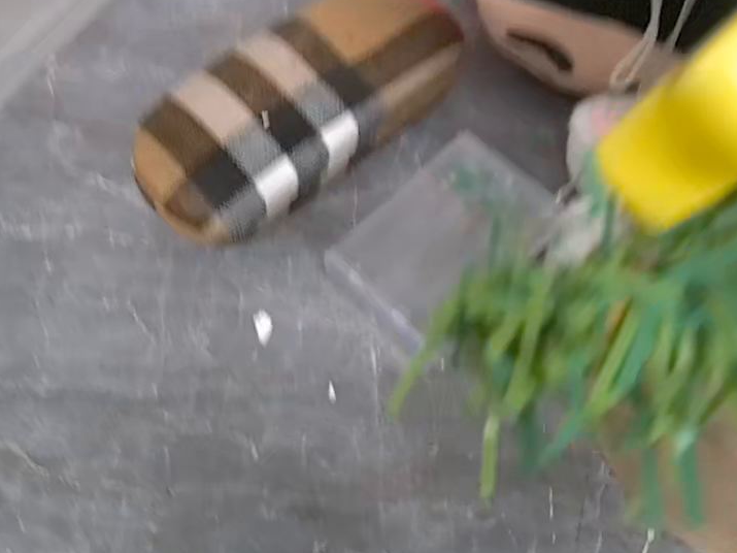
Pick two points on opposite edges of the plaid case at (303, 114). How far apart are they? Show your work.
Actual span ≈ 6.4 cm
Edge pixels: (252, 36), (341, 171)
Span in pixels = √((341 − 252)² + (171 − 36)²) = 162 px
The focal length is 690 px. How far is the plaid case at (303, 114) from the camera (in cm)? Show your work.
Depth = focal length × actual span ÷ span in pixels = 690 × 6.4 ÷ 162 = 27.3 cm
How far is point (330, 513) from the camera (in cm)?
21.2
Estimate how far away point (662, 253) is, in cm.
9.7
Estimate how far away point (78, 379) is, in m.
0.233
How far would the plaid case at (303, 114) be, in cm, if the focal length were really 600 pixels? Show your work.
Depth = focal length × actual span ÷ span in pixels = 600 × 6.4 ÷ 162 = 23.7 cm
